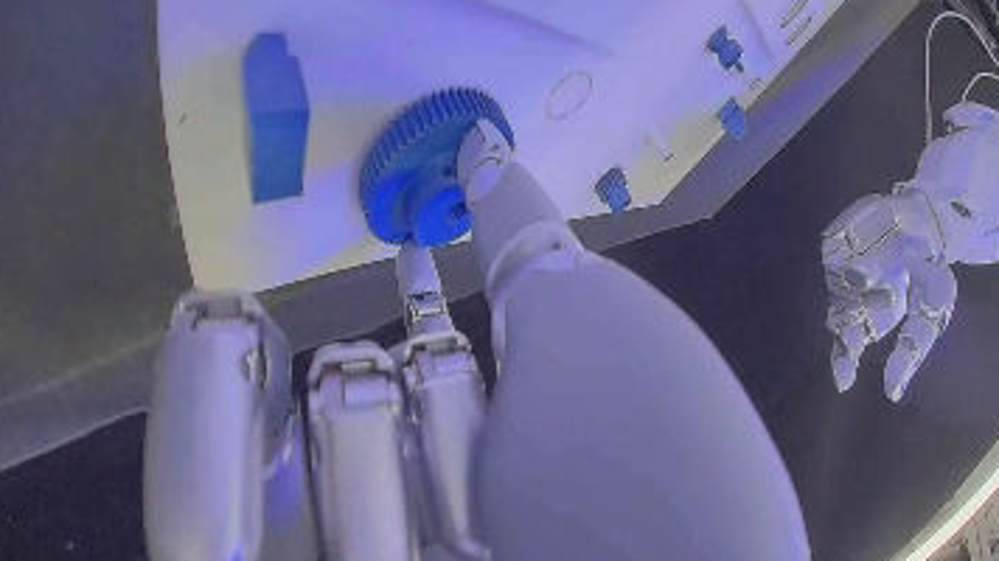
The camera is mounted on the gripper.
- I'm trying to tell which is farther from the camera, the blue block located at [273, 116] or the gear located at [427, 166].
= gear
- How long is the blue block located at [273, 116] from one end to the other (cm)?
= 3.2
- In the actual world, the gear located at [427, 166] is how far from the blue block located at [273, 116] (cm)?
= 6.2
